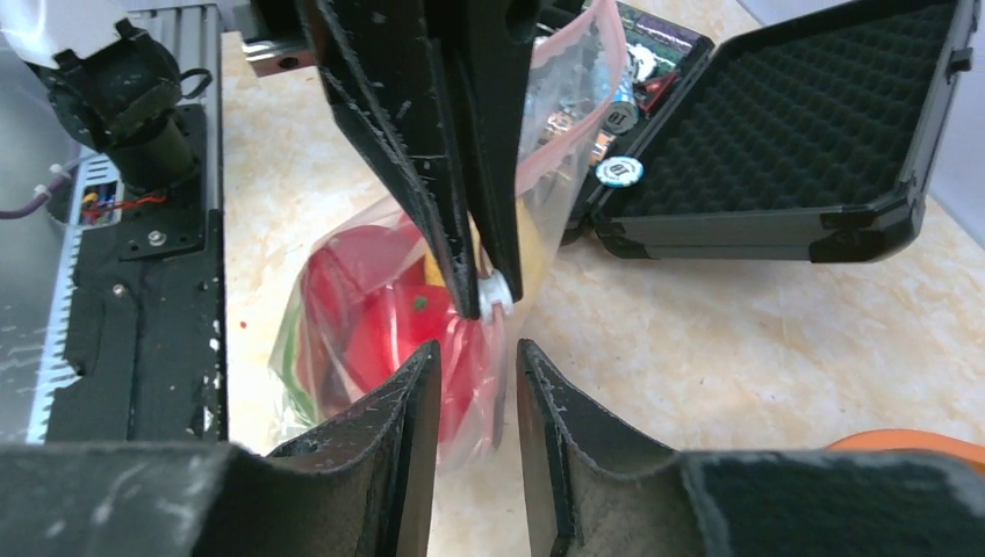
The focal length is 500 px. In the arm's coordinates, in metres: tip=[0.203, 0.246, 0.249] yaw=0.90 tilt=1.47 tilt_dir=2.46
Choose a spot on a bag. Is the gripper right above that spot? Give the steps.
Bag: pixel (371, 306)
Where the gripper would land: (462, 506)
Offset right in the image ≈ -0.047 m
Offset up in the image ≈ 0.053 m
Image right, in the arm's axes = (cos(yaw), sin(yaw)) = (cos(0.90), sin(0.90)) = (0.622, 0.783)
Image up, in the arm's axes = (-sin(yaw), cos(yaw)) = (-0.783, 0.622)
Move = offset right · image right + offset up · image up = -0.047 · (0.622, 0.783) + 0.053 · (-0.783, 0.622) = (-0.071, -0.004) m
Goal = tip + move = (0.203, 0.246) + (-0.071, -0.004) = (0.132, 0.242) m
Distance to move = √((-0.071)² + (-0.004)²) = 0.071 m
Lined up (within 0.02 m)? 0.071 ≥ 0.02, so no
